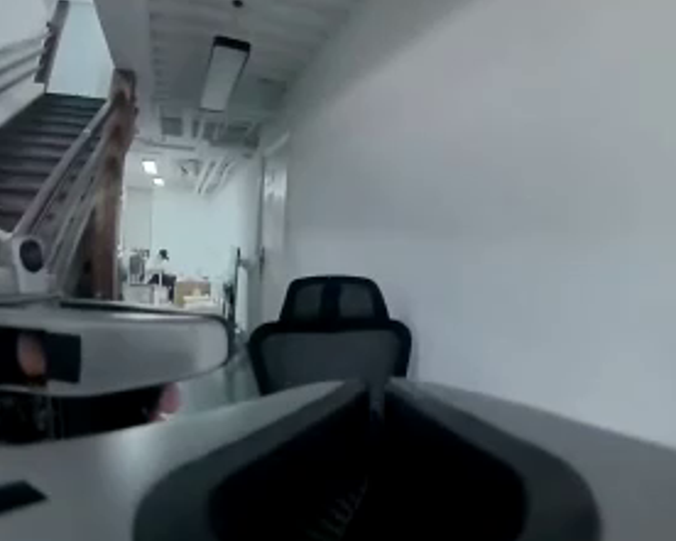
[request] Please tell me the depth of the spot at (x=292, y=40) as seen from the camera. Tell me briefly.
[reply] Roughly 83.2 inches.
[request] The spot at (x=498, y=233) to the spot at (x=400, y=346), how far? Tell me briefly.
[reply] Roughly 19.8 inches.
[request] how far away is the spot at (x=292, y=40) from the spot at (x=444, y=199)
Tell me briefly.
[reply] Looks like 67.9 inches.
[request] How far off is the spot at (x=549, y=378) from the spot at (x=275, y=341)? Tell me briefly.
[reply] Around 31.0 inches, point to point.
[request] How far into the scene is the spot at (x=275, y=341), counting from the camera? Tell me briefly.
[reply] Maybe 46.4 inches.
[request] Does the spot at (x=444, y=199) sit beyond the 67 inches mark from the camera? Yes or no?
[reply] No
